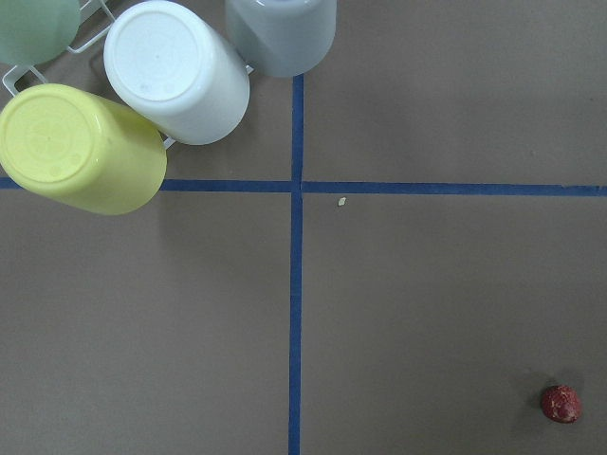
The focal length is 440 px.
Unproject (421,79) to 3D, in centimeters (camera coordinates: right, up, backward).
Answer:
(10.2, 13.0, -38.1)

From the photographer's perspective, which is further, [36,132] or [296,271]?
[296,271]

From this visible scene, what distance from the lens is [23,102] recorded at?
219 millimetres

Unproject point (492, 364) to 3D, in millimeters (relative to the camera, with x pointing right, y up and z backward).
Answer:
(165, -117, -384)

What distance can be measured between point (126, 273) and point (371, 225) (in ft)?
0.700

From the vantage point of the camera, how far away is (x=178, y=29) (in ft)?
0.728

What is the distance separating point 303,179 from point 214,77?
158 mm

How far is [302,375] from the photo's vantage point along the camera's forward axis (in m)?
0.381

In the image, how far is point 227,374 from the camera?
37.9 cm

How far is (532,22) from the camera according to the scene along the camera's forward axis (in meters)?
0.383

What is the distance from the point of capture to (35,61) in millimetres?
306

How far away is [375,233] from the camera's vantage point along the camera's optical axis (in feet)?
1.251

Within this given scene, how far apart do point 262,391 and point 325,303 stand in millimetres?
94

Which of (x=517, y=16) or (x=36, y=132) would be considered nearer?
(x=36, y=132)

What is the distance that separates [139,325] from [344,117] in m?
0.251

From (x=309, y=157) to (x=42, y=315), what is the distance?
0.265 meters

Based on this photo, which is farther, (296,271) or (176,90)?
(296,271)

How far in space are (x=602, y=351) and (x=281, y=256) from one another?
295mm

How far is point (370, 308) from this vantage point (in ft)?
1.252

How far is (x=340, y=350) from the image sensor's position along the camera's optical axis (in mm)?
381

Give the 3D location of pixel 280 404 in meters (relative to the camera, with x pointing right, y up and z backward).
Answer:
(-0.020, -0.150, -0.381)
